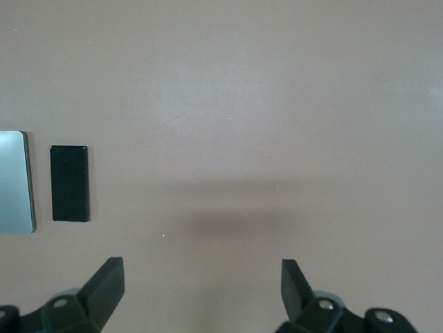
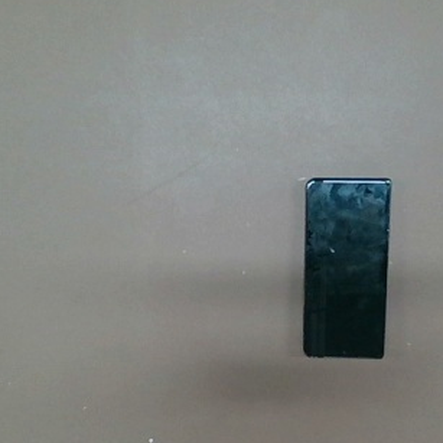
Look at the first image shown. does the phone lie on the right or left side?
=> Left.
